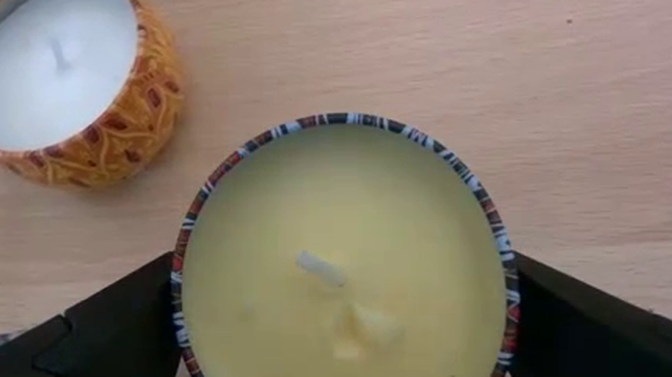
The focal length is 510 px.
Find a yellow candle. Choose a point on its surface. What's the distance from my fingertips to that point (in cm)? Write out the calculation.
Where the fingertips would meet: at (334, 272), depth ≈ 10.9 cm
Yellow candle: at (347, 288), depth ≈ 8.5 cm
Forward = object depth - fingertip depth = 8.5 - 10.9 = -2.4 cm
Right of the fingertips ≈ 0.0 cm
Down from the fingertips ≈ -0.1 cm
Straight-line distance = sqrt(forward^2 + right^2 + down^2) = sqrt((-2.4)^2 + 0.0^2 + (-0.1)^2) = 2.4 cm
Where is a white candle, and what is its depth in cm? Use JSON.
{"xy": [63, 76], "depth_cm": 13.1}
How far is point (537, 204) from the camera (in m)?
0.129
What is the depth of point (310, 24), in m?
0.158
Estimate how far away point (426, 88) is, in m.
0.145
